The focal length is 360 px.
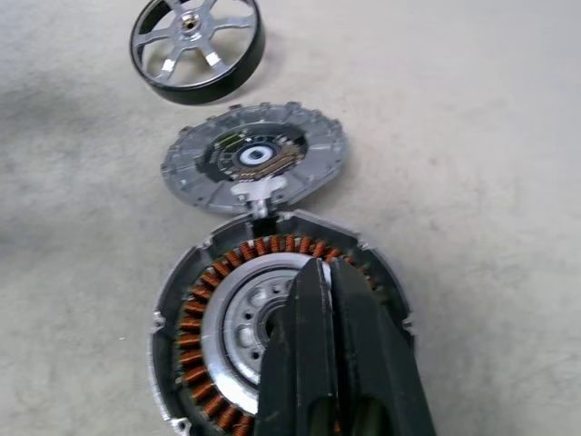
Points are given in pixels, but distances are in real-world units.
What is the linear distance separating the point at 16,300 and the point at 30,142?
8.8 centimetres

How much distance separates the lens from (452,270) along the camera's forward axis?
0.485 ft

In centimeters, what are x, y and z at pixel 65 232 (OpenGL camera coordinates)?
(-9.6, -0.6, -15.4)

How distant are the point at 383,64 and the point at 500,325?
16.8cm

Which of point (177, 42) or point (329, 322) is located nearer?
point (329, 322)

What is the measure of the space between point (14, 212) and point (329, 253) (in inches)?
5.50

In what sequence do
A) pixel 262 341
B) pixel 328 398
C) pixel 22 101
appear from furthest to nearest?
pixel 22 101
pixel 262 341
pixel 328 398

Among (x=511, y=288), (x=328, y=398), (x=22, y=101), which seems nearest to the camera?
(x=328, y=398)

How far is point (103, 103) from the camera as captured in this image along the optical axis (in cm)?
19.9

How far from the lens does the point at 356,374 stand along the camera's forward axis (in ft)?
0.201

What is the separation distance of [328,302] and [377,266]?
45 millimetres

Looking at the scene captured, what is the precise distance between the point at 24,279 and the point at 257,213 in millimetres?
96

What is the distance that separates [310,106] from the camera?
20.4 cm

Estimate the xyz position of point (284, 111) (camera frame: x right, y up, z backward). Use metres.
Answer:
(-0.002, 0.054, -0.183)

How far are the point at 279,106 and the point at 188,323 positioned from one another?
119mm

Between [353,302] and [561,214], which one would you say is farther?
[561,214]

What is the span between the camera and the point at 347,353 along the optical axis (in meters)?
0.066

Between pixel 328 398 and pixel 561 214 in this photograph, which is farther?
pixel 561 214

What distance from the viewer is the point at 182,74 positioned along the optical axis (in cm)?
20.9

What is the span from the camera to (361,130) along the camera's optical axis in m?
0.195

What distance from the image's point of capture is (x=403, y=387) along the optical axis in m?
0.060

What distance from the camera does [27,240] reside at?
0.494 ft

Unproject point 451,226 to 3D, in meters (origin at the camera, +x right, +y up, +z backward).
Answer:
(0.072, -0.004, -0.160)
